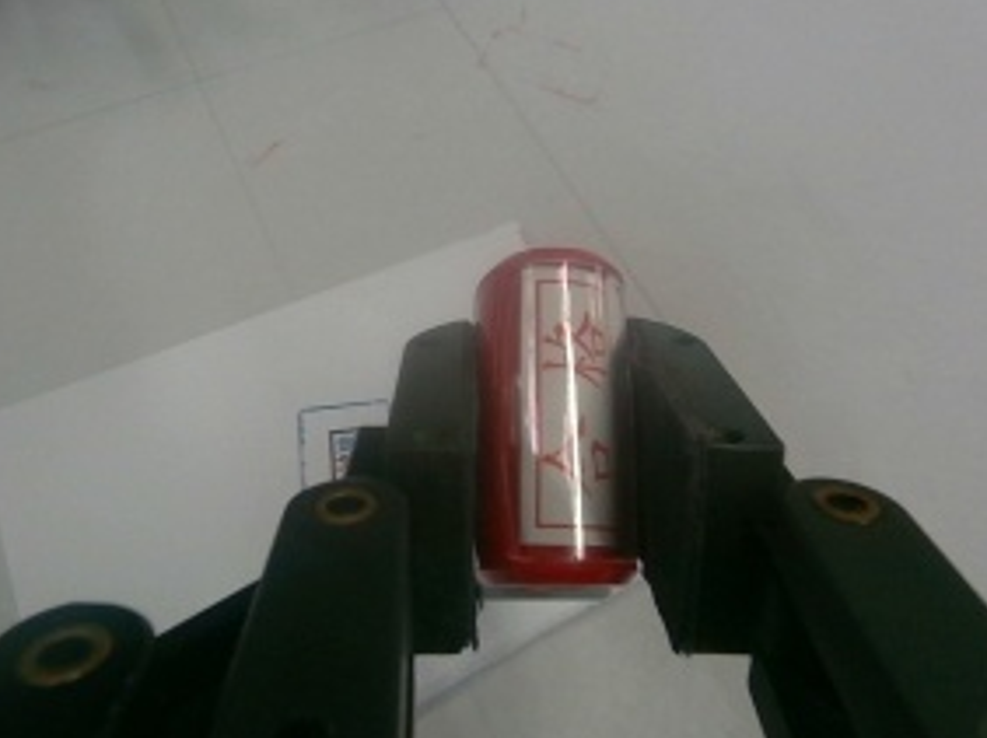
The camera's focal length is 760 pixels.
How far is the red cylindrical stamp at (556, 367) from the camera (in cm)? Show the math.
Physical size ~ 4.1 cm
Edges: (556, 250), (556, 582)
Size in the image = 582 - 250 = 332 px
Distance = focal length * physical size / size in the image = 760 * 4.1 / 332 = 9.4 cm
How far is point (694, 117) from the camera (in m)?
0.255
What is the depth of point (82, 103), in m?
0.248
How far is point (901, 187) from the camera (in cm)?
24.4
